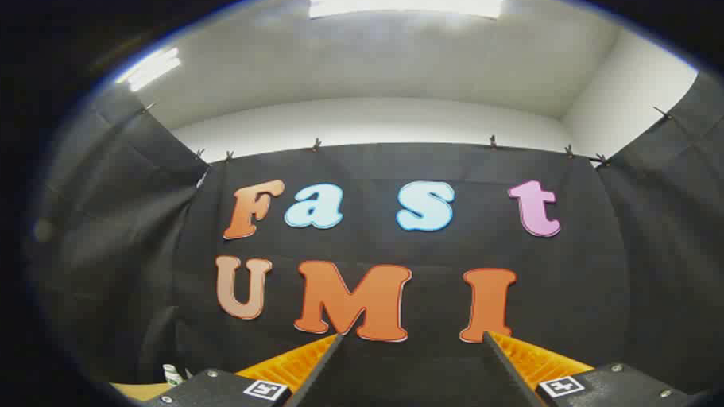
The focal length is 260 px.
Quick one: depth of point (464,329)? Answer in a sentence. In camera coordinates, point (464,329) has a depth of 61 cm.
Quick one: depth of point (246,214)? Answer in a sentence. In camera coordinates, point (246,214) has a depth of 101 cm.
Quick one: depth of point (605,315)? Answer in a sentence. In camera coordinates, point (605,315) has a depth of 50 cm.
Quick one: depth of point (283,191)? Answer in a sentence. In camera coordinates, point (283,191) has a depth of 103 cm.
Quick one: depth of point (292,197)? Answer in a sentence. In camera coordinates, point (292,197) has a depth of 100 cm.
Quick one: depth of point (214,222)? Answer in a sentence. In camera coordinates, point (214,222) has a depth of 105 cm.
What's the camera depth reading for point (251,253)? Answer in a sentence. The range from the camera to point (251,253) is 90 cm.
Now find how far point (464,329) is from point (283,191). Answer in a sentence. The segment joining point (283,191) and point (464,329) has a length of 87 cm.
